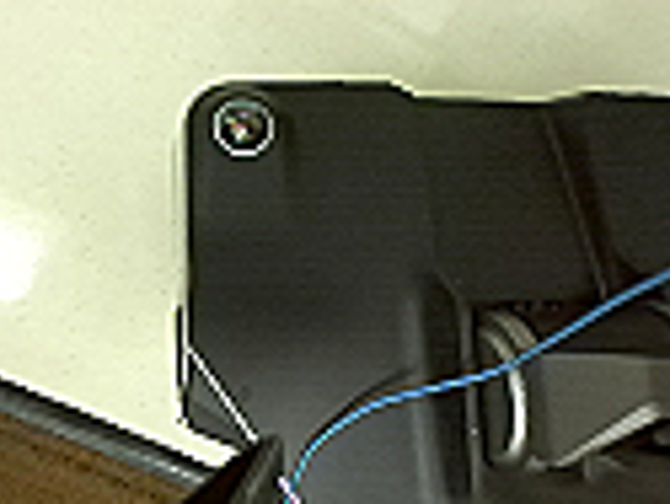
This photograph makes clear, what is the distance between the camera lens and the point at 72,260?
680 millimetres

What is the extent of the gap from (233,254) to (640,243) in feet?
1.351

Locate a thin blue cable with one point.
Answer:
(544, 351)

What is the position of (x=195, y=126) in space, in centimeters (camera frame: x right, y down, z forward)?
(-12.5, -11.4, 44.4)

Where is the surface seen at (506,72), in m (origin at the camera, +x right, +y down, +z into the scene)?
(0.306, -0.321, 0.856)

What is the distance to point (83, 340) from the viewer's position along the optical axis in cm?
66.7

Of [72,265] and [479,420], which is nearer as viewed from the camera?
[479,420]

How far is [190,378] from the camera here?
40.3 cm

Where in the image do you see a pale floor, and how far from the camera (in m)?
(45, 174), 0.690 m

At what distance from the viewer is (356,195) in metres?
0.455

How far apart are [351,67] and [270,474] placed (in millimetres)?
768

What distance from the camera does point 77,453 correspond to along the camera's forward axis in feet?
2.093

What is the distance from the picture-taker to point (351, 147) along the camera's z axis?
0.466 m

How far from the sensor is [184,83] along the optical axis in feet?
2.423

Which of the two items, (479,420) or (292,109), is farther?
(292,109)

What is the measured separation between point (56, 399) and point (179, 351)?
13.52 inches

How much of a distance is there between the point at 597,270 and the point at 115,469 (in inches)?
24.89

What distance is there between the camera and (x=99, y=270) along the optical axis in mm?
684

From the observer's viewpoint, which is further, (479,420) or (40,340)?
(40,340)
